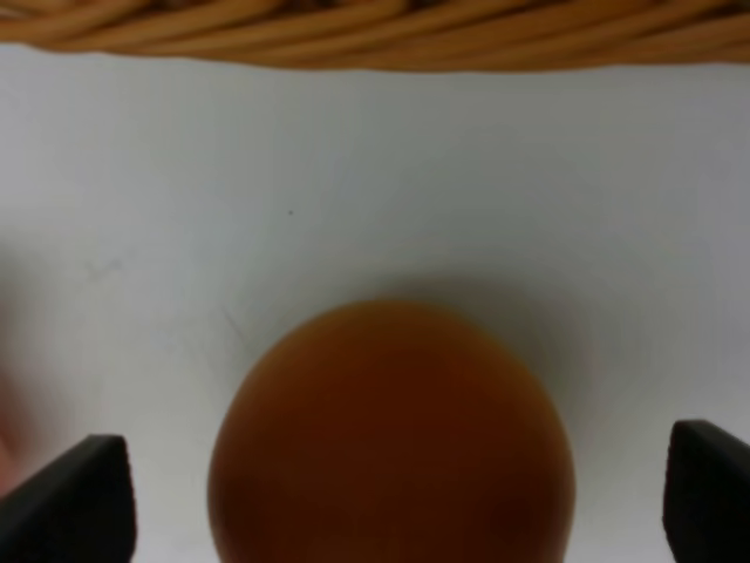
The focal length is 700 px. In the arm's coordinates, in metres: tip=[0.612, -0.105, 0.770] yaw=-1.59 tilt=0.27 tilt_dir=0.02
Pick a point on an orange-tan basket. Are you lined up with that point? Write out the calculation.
Orange-tan basket: pixel (434, 35)
Spot straight below the gripper: (394, 398)
Gap right in the image ≈ 0.009 m
Gap up in the image ≈ 0.078 m
Image right, in the arm's axes = (cos(yaw), sin(yaw)) = (cos(-1.59), sin(-1.59)) = (-0.019, -1.000)
Image up, in the arm's axes = (-sin(yaw), cos(yaw)) = (1.000, -0.019)
Move = gap right * image right + gap up * image up = 0.009 * (-0.019, -1.000) + 0.078 * (1.000, -0.019) = (0.078, -0.010) m
Target = tip + move = (0.612, -0.105) + (0.078, -0.010) = (0.690, -0.115) m
Distance to move = sqrt(0.078^2 + (-0.010)^2) = 0.079 m
Lined up (within 0.02 m)? 0.079 >= 0.02, so no
